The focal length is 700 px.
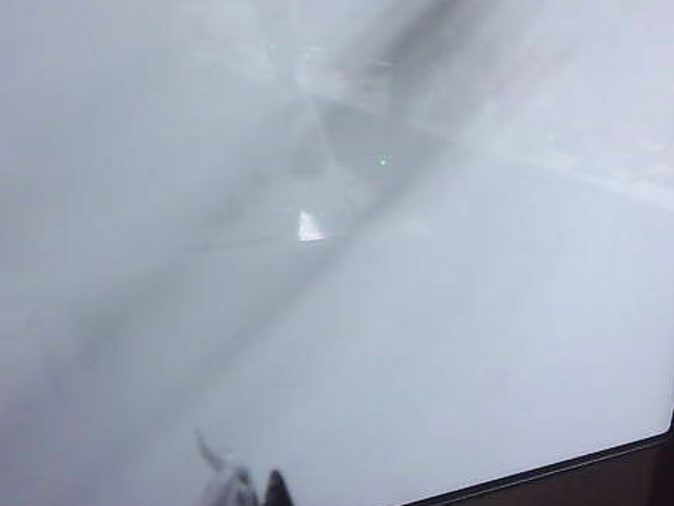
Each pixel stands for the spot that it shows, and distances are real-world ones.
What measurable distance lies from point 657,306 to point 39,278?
574mm

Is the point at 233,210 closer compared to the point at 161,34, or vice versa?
the point at 161,34

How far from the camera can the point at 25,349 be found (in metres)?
0.476

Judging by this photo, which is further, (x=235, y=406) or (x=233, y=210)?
(x=235, y=406)

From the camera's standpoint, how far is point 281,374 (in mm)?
562

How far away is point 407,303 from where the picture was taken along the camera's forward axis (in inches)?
23.13

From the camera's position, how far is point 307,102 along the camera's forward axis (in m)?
0.490

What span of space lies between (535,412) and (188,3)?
496mm

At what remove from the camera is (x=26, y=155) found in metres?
0.431

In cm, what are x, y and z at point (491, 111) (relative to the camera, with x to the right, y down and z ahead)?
(12.3, -11.2, 55.4)

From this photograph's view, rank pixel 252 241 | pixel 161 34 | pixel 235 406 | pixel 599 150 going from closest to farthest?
pixel 161 34 → pixel 252 241 → pixel 235 406 → pixel 599 150

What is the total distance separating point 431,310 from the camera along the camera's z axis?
1.966ft

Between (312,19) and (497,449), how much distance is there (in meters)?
0.446

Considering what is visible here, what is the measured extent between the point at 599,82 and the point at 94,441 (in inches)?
19.32

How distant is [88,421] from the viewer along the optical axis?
512 mm

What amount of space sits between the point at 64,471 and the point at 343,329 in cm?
23.2

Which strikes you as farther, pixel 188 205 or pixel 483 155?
pixel 483 155

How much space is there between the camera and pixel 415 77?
0.517m

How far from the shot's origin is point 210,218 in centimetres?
49.3

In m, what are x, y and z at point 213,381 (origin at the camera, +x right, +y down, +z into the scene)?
(-0.095, 0.099, 0.541)

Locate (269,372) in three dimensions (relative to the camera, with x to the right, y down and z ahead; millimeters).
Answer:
(-54, 94, 557)

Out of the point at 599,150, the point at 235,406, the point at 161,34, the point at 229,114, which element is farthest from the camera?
the point at 599,150

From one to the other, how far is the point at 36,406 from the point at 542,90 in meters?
0.451
